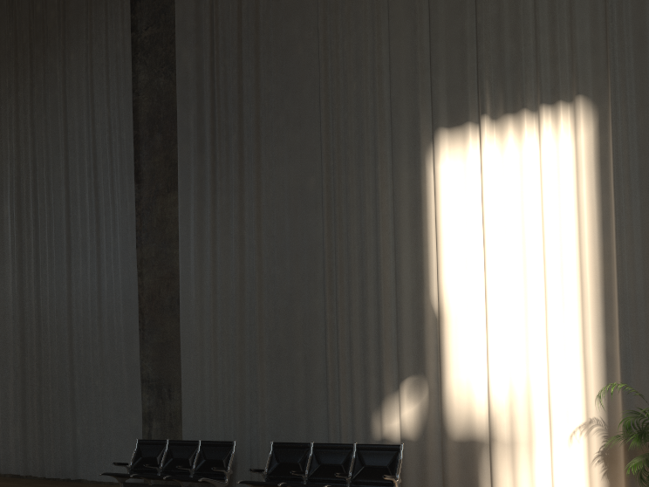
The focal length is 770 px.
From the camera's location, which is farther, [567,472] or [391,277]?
[391,277]

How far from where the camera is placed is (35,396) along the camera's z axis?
12.9 metres

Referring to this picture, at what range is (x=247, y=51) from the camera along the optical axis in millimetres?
11227

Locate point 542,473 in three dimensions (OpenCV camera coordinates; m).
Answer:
(2.35, 2.46, 8.05)

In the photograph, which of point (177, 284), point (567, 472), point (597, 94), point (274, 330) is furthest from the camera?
point (177, 284)

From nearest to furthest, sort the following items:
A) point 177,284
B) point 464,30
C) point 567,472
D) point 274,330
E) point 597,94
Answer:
point 567,472
point 597,94
point 464,30
point 274,330
point 177,284

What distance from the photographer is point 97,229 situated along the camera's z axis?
492 inches

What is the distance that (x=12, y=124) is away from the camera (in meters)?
14.0

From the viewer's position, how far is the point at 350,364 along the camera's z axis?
9.56m

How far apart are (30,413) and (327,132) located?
23.8ft

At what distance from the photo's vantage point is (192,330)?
1108 cm

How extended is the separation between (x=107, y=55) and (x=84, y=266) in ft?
11.1

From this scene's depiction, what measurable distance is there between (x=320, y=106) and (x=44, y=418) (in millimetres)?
7042

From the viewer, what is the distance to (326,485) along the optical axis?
7.91 m

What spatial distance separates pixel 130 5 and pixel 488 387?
849 cm

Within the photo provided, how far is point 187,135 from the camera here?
11654 millimetres

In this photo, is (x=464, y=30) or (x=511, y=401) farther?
(x=464, y=30)

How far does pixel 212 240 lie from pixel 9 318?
4990 millimetres

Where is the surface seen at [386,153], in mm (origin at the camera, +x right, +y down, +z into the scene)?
(757, -1077, 9764)

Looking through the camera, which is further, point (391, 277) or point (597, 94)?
point (391, 277)

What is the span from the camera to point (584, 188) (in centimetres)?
829

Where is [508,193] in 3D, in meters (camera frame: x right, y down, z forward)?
(2.03, -0.53, 8.76)

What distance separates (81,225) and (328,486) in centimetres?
693
